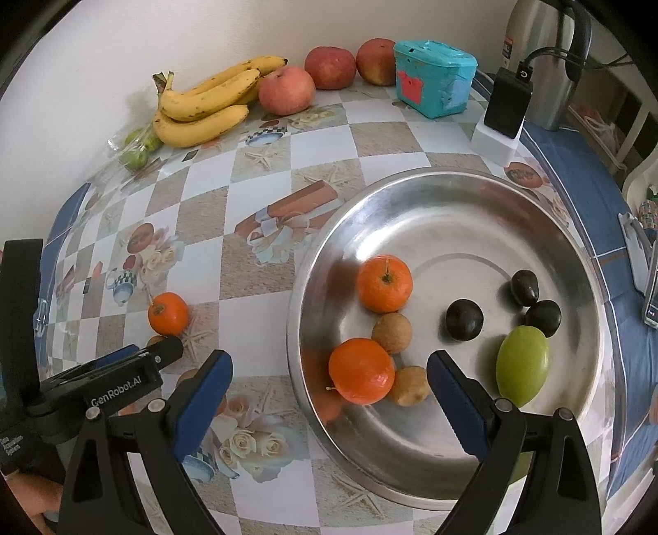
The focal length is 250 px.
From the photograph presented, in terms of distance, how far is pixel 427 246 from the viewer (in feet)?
0.58

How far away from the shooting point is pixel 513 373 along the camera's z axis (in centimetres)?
11.2

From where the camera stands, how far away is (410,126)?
22.8 cm

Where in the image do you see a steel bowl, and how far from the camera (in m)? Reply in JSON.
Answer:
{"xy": [485, 193], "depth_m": 0.161}

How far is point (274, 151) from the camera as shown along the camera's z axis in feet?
0.79

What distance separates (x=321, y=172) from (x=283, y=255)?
0.09 meters

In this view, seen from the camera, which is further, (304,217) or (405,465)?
(304,217)

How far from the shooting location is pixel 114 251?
0.800 ft

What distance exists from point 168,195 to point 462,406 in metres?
0.34

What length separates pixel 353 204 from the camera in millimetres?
162

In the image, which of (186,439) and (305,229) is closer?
(186,439)

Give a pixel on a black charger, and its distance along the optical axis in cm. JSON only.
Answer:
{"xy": [506, 103], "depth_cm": 14.1}

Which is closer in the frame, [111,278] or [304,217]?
[304,217]

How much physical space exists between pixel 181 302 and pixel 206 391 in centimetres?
12.3

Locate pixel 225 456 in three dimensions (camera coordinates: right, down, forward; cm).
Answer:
(-7.7, 13.0, 14.5)

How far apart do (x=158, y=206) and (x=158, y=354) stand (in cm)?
20.0

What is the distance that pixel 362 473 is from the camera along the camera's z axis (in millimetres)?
105

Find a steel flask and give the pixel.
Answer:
(547, 61)

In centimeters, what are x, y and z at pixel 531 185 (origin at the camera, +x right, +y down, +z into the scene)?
(21.1, -10.1, 18.3)

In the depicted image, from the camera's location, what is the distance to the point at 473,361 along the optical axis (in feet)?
0.47

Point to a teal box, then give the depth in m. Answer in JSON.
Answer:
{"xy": [433, 78], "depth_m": 0.179}
